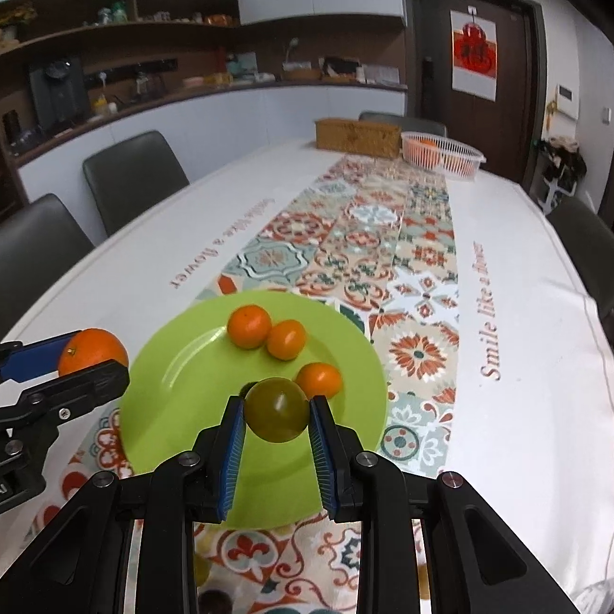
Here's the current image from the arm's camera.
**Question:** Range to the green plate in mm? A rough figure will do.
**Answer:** 257

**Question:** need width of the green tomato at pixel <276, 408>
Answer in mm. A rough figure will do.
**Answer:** 26

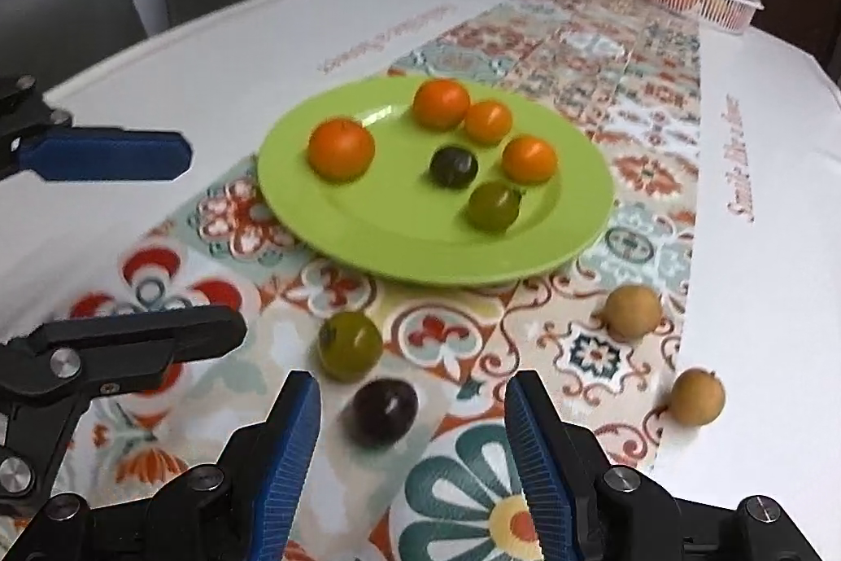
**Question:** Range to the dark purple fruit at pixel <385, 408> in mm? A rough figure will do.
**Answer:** 178

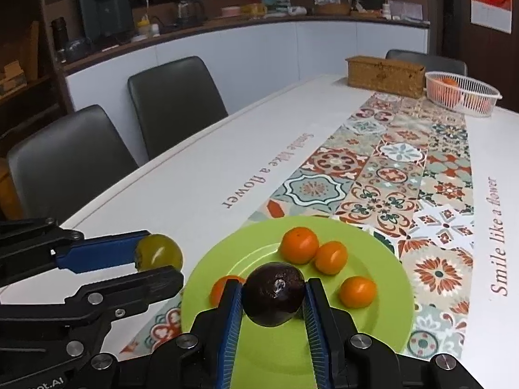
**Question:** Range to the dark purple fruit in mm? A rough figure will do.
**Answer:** 108

